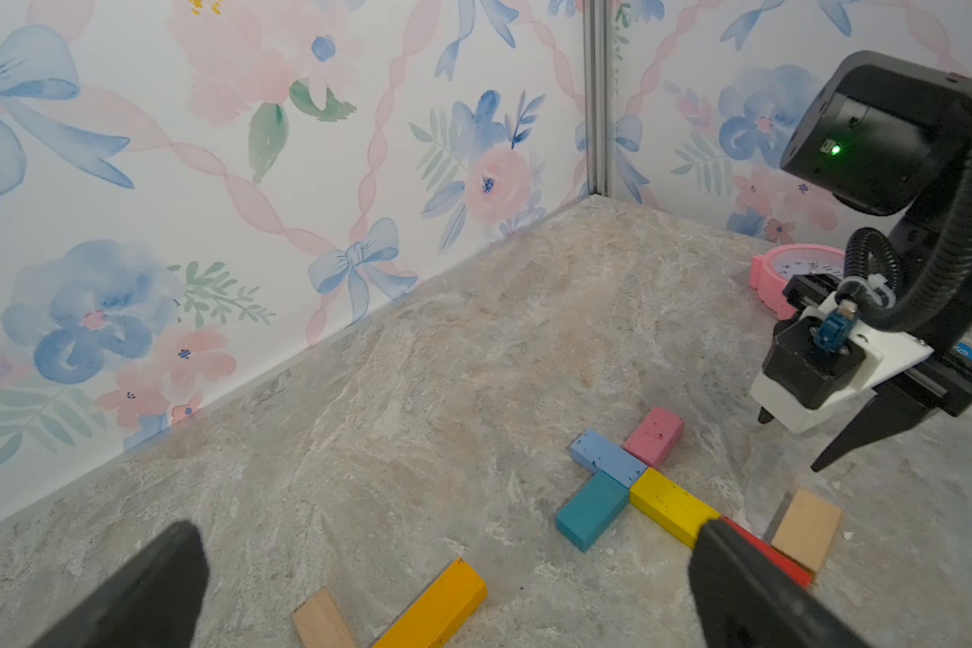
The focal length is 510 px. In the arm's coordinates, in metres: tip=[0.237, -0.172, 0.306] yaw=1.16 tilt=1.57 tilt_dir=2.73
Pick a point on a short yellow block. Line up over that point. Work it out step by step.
Short yellow block: pixel (428, 624)
Going straight down, the gripper lands: below the picture
Gap right in the picture: about -0.060 m
Gap up in the picture: about 0.144 m
Picture right, in the arm's axes = (cos(yaw), sin(yaw)) = (cos(1.16), sin(1.16)) = (0.399, 0.917)
Picture up, in the arm's axes = (-sin(yaw), cos(yaw)) = (-0.917, 0.399)
Move = gap right * picture right + gap up * picture up = -0.060 * (0.399, 0.917) + 0.144 * (-0.917, 0.399) = (-0.156, 0.002) m
Target = tip + move = (0.237, -0.172) + (-0.156, 0.002) = (0.081, -0.170) m
Distance to move = sqrt((-0.156)^2 + 0.002^2) = 0.156 m
Lined up before moving (within 0.02 m)? 0.156 >= 0.02, so no
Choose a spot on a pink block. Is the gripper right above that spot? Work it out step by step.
Pink block: pixel (661, 427)
Going straight down, the gripper lands: below the picture
Gap right in the picture: about 0.149 m
Gap up in the picture: about 0.280 m
Picture right, in the arm's axes = (cos(yaw), sin(yaw)) = (cos(1.16), sin(1.16)) = (0.399, 0.917)
Picture up, in the arm's axes = (-sin(yaw), cos(yaw)) = (-0.917, 0.399)
Move = gap right * picture right + gap up * picture up = 0.149 * (0.399, 0.917) + 0.280 * (-0.917, 0.399) = (-0.197, 0.248) m
Target = tip + move = (0.237, -0.172) + (-0.197, 0.248) = (0.040, 0.076) m
Distance to move = sqrt((-0.197)^2 + 0.248^2) = 0.317 m
Lined up (within 0.02 m)? 0.317 >= 0.02, so no
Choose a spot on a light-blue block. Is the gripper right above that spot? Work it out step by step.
Light-blue block: pixel (595, 453)
Going straight down, the gripper lands: below the picture
Gap right in the picture: about 0.085 m
Gap up in the picture: about 0.263 m
Picture right, in the arm's axes = (cos(yaw), sin(yaw)) = (cos(1.16), sin(1.16)) = (0.399, 0.917)
Picture up, in the arm's axes = (-sin(yaw), cos(yaw)) = (-0.917, 0.399)
Move = gap right * picture right + gap up * picture up = 0.085 * (0.399, 0.917) + 0.263 * (-0.917, 0.399) = (-0.207, 0.183) m
Target = tip + move = (0.237, -0.172) + (-0.207, 0.183) = (0.030, 0.011) m
Distance to move = sqrt((-0.207)^2 + 0.183^2) = 0.276 m
Lined up (within 0.02 m)? 0.276 >= 0.02, so no
